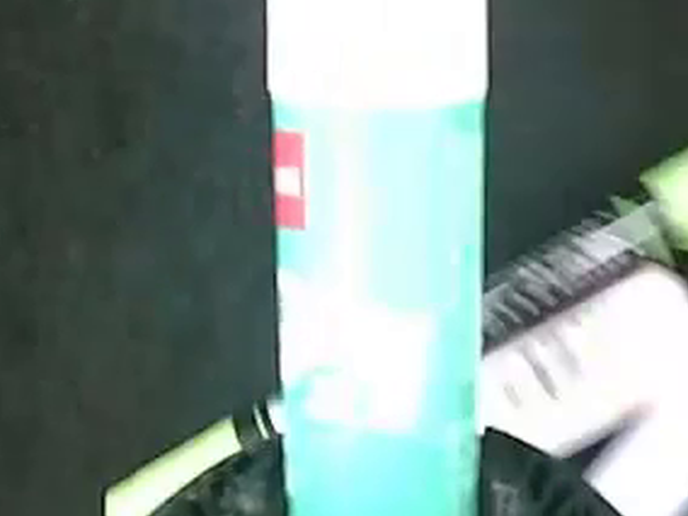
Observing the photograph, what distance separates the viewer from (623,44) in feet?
0.528

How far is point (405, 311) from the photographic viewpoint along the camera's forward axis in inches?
4.53

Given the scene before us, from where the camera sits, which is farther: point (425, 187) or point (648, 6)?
point (648, 6)

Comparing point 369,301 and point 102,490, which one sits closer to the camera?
point 369,301

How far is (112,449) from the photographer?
0.180 m

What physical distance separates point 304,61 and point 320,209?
0.049 ft

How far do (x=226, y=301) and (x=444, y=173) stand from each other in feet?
0.225

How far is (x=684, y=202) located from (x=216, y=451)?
0.267 feet

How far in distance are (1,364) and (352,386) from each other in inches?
3.24

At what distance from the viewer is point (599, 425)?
6.55 inches

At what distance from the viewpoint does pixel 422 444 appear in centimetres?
11.8

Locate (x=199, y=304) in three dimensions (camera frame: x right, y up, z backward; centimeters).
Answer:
(-2.2, -0.7, -17.4)

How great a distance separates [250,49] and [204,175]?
20 millimetres

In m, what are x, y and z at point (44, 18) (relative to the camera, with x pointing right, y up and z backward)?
(-0.043, 0.035, -0.168)

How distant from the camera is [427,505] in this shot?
4.71 inches

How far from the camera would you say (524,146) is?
0.542 feet

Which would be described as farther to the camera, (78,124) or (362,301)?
(78,124)

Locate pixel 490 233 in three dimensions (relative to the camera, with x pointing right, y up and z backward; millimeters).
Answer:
(23, 4, -168)

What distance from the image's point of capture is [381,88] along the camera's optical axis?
0.110 metres

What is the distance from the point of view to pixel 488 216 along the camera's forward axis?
168mm
